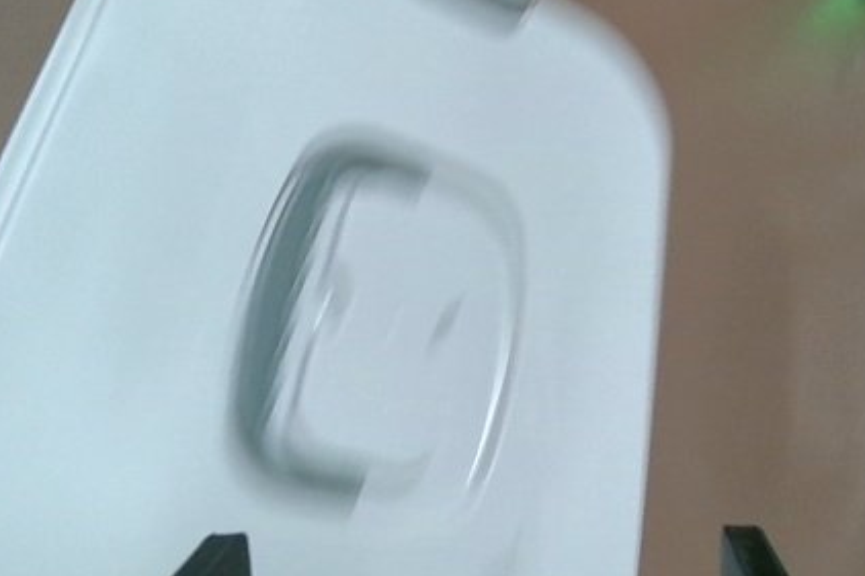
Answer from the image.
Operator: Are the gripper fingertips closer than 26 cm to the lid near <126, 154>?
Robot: yes
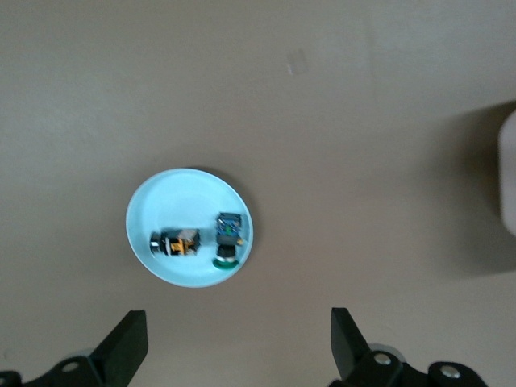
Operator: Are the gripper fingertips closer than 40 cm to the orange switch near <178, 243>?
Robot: yes
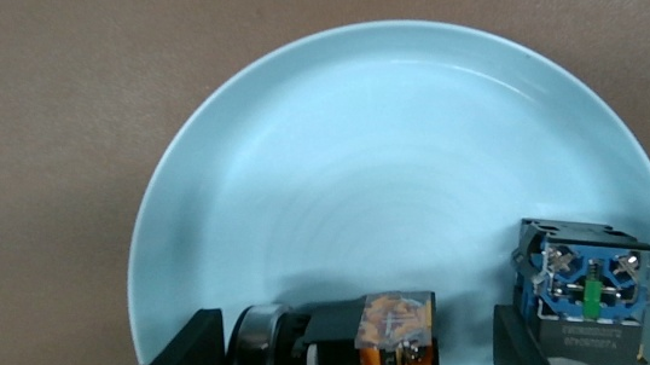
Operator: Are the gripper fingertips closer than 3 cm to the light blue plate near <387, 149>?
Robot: no
